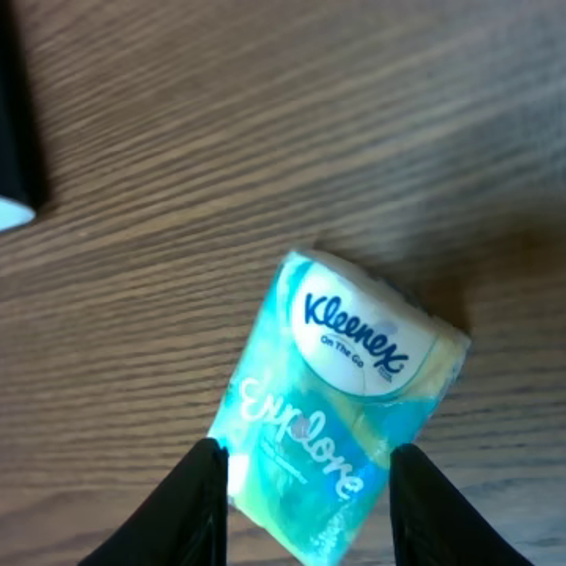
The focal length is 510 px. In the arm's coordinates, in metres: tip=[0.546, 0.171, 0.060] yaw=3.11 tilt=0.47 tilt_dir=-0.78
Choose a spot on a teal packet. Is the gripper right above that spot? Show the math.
Teal packet: at (346, 371)
Spot straight below the gripper: (364, 412)
Offset right in the image ~ -0.004 m
Offset up in the image ~ 0.010 m
Image right, in the arm's axes = (cos(yaw), sin(yaw)) = (cos(3.11), sin(3.11)) = (-1.000, 0.032)
Image up, in the arm's axes = (-sin(yaw), cos(yaw)) = (-0.032, -1.000)
Move = offset right * image right + offset up * image up = -0.004 * (-1.000, 0.032) + 0.010 * (-0.032, -1.000) = (0.004, -0.010) m
Target = tip + move = (0.546, 0.171) + (0.004, -0.010) = (0.550, 0.161) m
Distance to move = sqrt(0.004**2 + (-0.010)**2) = 0.011 m
Lined up (within 0.02 m)? 0.011 < 0.02, so yes
